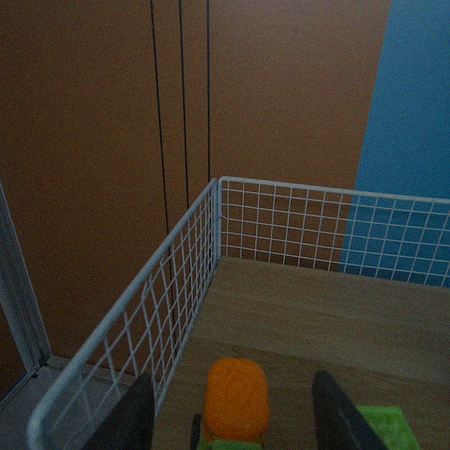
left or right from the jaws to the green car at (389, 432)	right
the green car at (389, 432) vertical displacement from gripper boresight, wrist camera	down 1.0 inches
